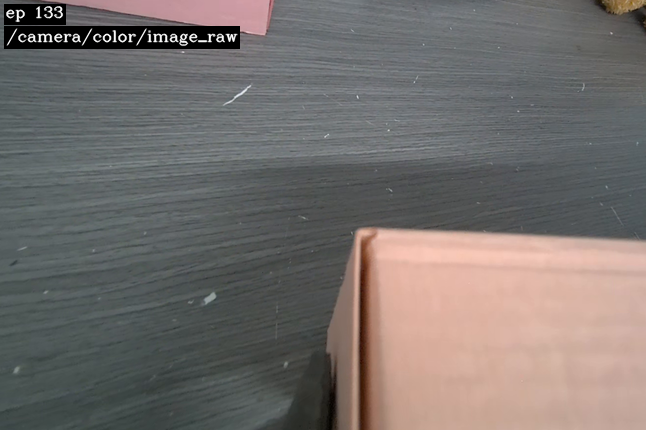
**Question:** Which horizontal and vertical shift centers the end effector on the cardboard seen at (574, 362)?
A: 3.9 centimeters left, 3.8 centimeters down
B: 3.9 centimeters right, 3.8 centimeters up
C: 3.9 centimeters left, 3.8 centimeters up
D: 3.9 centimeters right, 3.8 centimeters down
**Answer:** B

